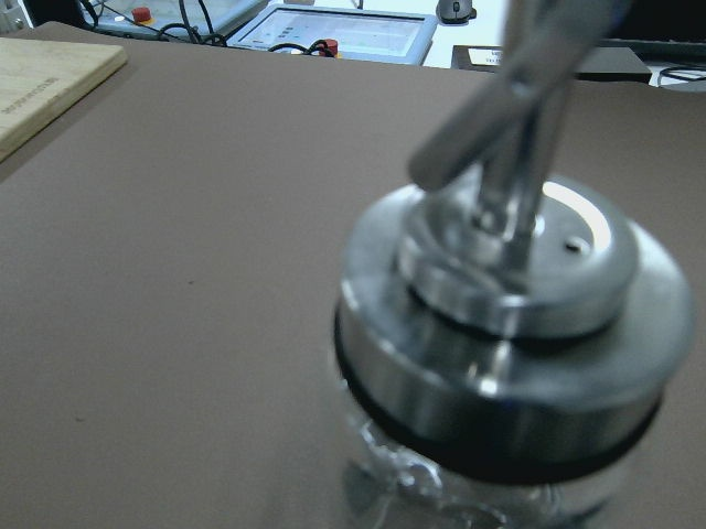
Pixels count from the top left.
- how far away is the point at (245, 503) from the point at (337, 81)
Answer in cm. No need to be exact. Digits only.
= 41
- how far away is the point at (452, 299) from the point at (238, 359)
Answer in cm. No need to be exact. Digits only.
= 13
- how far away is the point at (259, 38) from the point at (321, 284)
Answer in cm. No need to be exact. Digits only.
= 62
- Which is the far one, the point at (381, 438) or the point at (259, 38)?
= point at (259, 38)
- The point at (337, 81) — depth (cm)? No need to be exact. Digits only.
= 51
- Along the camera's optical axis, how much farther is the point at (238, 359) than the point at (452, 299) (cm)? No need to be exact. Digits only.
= 9
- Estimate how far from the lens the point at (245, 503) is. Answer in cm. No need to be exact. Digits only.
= 21
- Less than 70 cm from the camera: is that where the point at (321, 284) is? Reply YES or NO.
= YES
